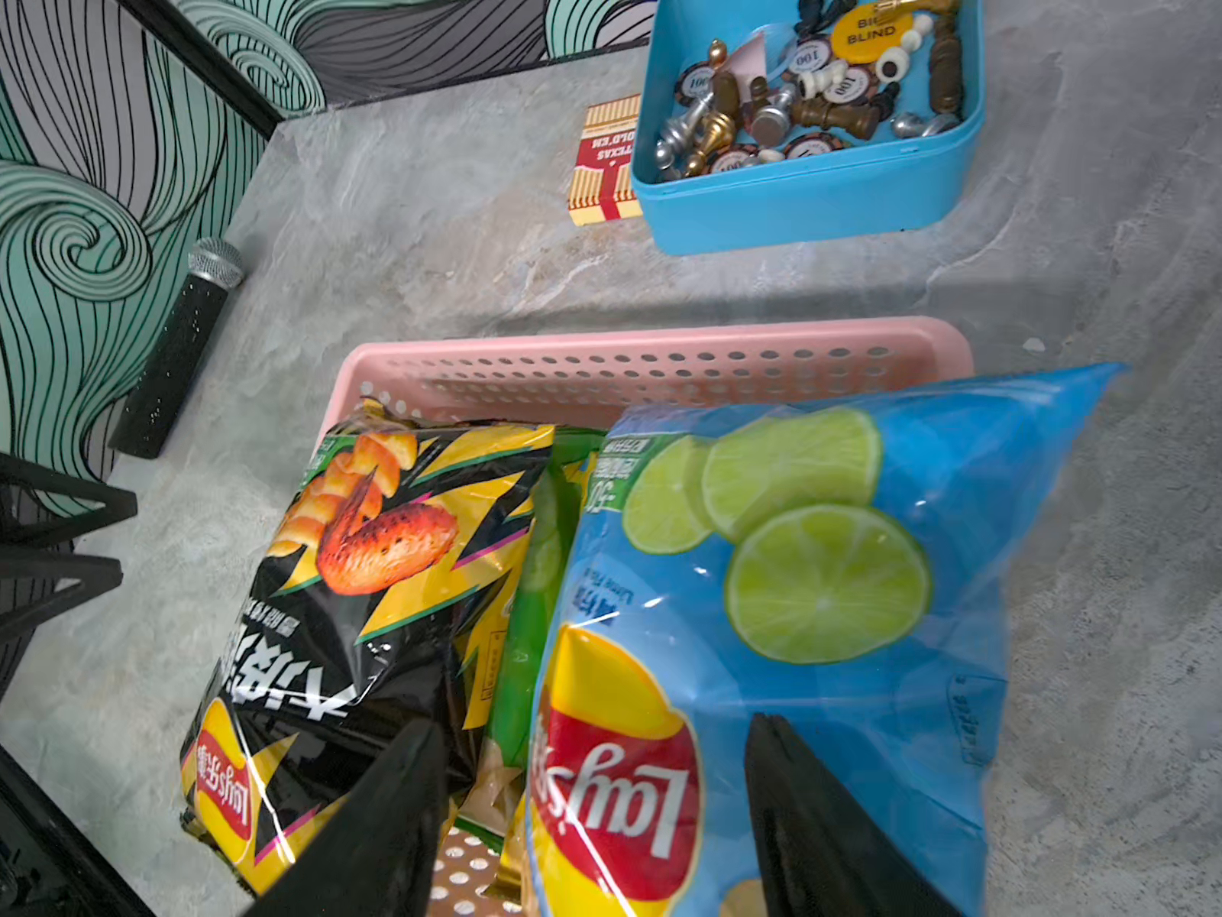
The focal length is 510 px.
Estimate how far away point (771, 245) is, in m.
0.325
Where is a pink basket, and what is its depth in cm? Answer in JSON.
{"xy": [553, 377], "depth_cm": 30.4}
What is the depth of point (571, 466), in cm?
21.3
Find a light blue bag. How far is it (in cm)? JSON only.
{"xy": [879, 539], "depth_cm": 12.2}
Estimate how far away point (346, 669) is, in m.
0.199
